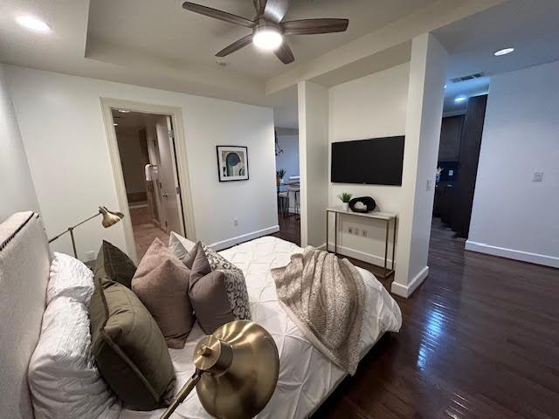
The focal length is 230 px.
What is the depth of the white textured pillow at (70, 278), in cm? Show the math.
Edges: (54, 252), (54, 300)
Real span ~ 24.4 cm
Apparent span = 300 - 252 = 48 px
Distance = focal length * real span / apparent span = 230 * 24.4 / 48 = 116.9 cm
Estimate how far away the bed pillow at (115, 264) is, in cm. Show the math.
Edges: (96, 259), (136, 269)
Real span ~ 24.3 cm
Apparent span = sqrt((136 - 96)**2 + (269 - 259)**2) = 41 px
Distance = focal length * real span / apparent span = 230 * 24.3 / 41 = 136.3 cm
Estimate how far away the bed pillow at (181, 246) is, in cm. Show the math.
Edges: (168, 238), (192, 250)
Real span ~ 19.5 cm
Apparent span = sqrt((192 - 168)**2 + (250 - 238)**2) = 27 px
Distance = focal length * real span / apparent span = 230 * 19.5 / 27 = 166.1 cm
